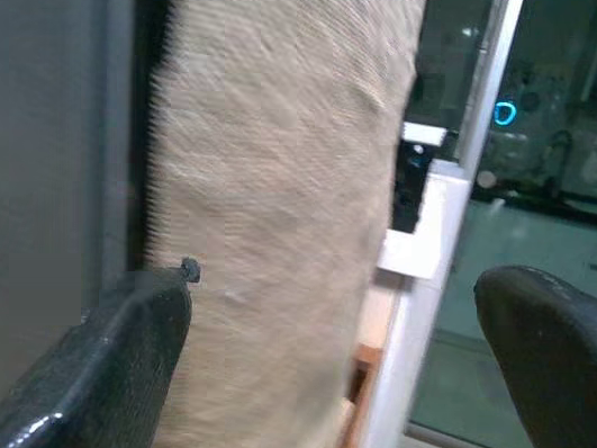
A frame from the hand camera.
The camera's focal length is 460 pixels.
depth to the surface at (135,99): 10.8 cm
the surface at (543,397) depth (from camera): 7.5 cm
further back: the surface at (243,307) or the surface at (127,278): The surface at (243,307)
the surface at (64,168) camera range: 12.0 cm
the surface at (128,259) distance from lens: 12.0 cm
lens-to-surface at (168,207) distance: 11.6 cm
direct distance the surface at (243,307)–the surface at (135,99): 6.5 cm
